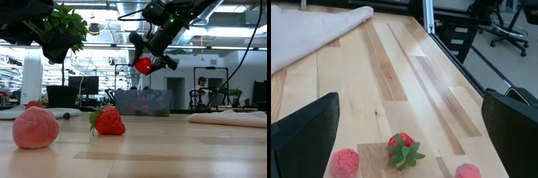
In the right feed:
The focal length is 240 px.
Q1. Which side would I find the pink berry at (346, 164) on relative to my fingers, left or right?
A1. left

Q2. from the fingertips, is the strawberry at (402, 147) under 0.084 metres away
Write 1 for yes and 0 for no.
A2. 0

